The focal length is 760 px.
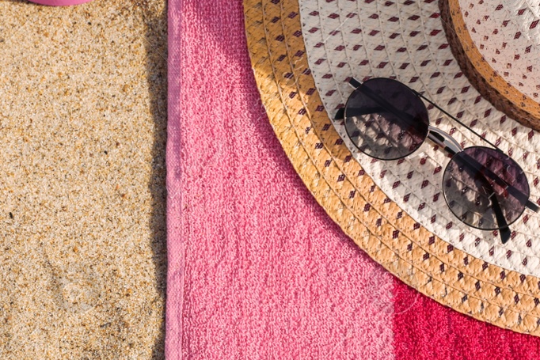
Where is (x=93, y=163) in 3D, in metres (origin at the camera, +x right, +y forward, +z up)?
(-0.21, 0.89, 0.02)

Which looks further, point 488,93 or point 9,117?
point 9,117

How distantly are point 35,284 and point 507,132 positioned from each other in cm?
55

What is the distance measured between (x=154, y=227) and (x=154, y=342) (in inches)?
5.3

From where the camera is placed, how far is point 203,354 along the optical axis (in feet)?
2.91

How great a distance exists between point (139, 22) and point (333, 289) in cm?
39

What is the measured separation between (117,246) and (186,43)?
0.25 m

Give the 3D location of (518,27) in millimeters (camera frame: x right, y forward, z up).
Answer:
(211, 654, 131)

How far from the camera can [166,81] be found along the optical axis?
90 centimetres

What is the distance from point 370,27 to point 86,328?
47 cm

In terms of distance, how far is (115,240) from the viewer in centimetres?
89

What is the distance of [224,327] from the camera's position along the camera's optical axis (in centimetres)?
89

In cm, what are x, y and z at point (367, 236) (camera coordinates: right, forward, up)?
(10, 83, -6)

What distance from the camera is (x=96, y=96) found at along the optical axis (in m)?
0.89

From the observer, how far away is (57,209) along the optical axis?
88cm

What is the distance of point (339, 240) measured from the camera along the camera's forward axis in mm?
877

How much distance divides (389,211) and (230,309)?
0.71ft

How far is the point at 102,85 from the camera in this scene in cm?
90

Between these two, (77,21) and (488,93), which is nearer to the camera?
(488,93)

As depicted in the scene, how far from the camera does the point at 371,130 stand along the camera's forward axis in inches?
31.3
